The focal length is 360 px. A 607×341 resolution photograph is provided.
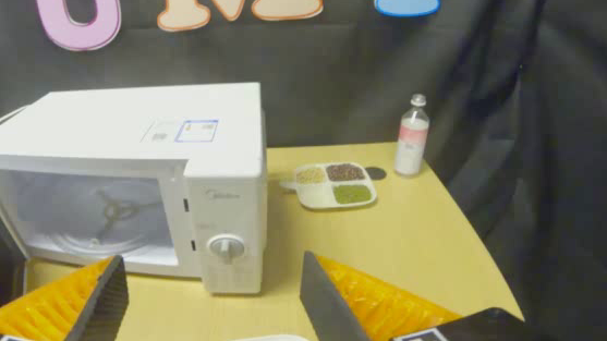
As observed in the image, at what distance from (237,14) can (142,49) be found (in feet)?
0.81

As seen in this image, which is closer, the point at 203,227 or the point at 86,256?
the point at 203,227

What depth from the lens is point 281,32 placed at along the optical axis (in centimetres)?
71.4

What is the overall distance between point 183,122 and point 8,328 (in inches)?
16.31

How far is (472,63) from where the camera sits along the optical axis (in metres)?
0.80

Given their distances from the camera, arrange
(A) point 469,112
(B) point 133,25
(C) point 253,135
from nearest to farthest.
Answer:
(C) point 253,135, (B) point 133,25, (A) point 469,112

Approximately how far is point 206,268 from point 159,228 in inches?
6.25

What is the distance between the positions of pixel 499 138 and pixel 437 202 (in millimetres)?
410

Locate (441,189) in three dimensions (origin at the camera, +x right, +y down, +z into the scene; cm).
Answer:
(30.3, 5.4, 71.8)

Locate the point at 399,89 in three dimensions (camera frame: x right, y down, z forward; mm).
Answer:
(245, -212, 823)

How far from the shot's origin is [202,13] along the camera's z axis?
668 millimetres

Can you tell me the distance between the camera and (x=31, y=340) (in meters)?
0.07

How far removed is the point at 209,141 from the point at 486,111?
809 mm

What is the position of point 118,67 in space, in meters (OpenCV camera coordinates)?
(-0.441, -0.279, 0.719)

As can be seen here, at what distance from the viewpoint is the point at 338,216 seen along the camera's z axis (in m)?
0.66

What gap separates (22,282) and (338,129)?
784 millimetres

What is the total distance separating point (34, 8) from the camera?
593mm

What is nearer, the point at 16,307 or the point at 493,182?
the point at 16,307

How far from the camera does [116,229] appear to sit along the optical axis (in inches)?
20.48

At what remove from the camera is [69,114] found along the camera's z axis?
1.546 ft

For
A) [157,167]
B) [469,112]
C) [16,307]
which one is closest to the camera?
[16,307]

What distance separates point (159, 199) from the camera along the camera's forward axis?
60.4cm
